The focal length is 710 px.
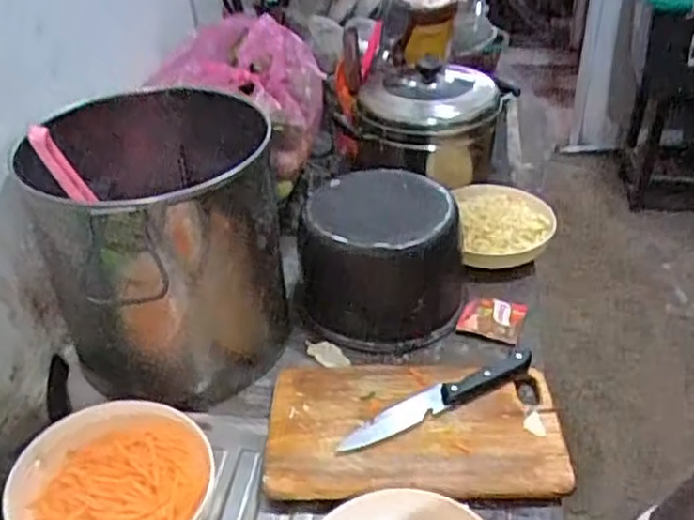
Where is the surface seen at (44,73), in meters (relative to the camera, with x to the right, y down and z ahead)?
(-0.370, -0.228, 0.882)

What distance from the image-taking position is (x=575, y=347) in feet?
7.027

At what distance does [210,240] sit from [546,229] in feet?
1.670

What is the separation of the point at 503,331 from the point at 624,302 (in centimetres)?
152.5

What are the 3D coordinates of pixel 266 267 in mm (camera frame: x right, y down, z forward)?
(-97, 10, 863)

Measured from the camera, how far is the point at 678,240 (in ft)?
8.358

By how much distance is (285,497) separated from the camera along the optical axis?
0.712m

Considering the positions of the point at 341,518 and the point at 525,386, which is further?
the point at 525,386

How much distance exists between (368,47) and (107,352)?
0.825m

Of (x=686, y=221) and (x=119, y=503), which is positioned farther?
(x=686, y=221)

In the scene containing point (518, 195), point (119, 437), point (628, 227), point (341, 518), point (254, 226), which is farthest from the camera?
point (628, 227)

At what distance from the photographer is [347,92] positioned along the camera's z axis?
1253 mm

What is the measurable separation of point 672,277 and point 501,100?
1521 millimetres

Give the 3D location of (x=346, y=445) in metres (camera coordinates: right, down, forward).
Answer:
(-0.001, 0.196, 0.754)

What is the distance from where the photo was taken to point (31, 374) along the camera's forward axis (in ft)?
2.796

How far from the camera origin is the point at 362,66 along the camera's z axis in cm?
138.0

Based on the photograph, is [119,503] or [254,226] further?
[254,226]

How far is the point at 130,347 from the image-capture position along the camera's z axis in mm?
786

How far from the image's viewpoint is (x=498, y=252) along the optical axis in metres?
1.018

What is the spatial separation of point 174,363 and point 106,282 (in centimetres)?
13.0

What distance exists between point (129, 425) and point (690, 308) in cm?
201.1

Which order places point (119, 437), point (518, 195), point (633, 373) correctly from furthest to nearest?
point (633, 373) → point (518, 195) → point (119, 437)

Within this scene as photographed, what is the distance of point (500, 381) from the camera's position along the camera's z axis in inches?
32.19
